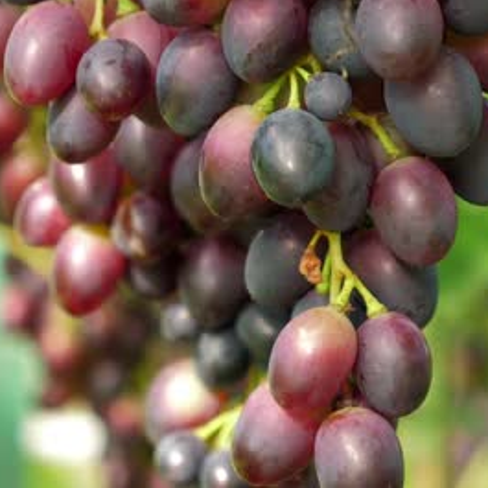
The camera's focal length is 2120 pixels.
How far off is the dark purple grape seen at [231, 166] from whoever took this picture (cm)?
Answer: Roughly 47.8cm.
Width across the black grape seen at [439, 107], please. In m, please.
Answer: 0.022m
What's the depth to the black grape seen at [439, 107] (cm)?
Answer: Depth: 46.1cm.
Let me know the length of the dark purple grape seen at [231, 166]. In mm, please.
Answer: I make the dark purple grape seen at [231, 166] about 25mm.
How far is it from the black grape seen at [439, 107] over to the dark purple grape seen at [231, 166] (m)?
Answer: Somewhere around 0.049m.
